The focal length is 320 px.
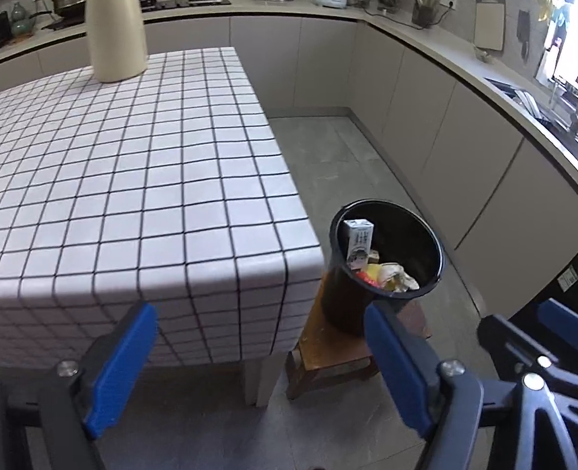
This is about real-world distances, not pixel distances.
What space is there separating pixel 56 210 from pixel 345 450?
1.055 meters

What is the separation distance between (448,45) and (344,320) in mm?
1607

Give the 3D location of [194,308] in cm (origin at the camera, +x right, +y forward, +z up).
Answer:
(-9.1, 28.9, -7.3)

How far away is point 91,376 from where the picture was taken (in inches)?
2.72

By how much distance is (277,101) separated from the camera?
6.446ft

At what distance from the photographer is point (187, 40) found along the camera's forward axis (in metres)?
1.465

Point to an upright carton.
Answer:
[359, 241]

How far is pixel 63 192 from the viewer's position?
12.06 inches

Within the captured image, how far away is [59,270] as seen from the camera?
0.791ft

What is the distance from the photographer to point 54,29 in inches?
47.54

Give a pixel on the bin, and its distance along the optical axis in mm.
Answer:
(387,266), 621 mm

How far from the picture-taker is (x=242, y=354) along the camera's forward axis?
0.432 metres

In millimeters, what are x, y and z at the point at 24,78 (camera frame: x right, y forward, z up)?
(-1608, 1221, 957)

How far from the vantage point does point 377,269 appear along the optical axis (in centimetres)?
63.7

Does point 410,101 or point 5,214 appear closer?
point 5,214

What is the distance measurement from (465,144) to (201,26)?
149.8 centimetres

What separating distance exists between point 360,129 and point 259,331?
1953 millimetres

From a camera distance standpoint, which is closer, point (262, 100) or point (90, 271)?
point (90, 271)

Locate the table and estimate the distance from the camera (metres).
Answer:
(87, 189), 0.315 metres

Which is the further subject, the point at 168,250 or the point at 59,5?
the point at 59,5

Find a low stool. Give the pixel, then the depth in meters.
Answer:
(333, 358), 0.662 meters
